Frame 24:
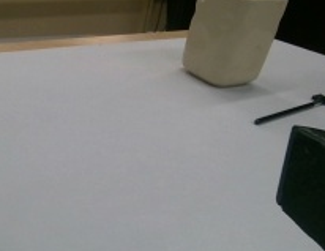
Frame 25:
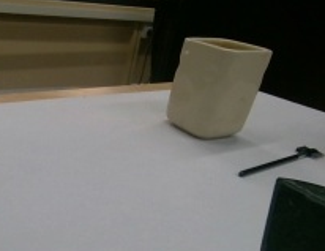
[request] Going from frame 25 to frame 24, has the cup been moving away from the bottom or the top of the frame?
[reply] the bottom
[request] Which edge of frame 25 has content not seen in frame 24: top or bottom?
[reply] top
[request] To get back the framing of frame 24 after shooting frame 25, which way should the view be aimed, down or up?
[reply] down
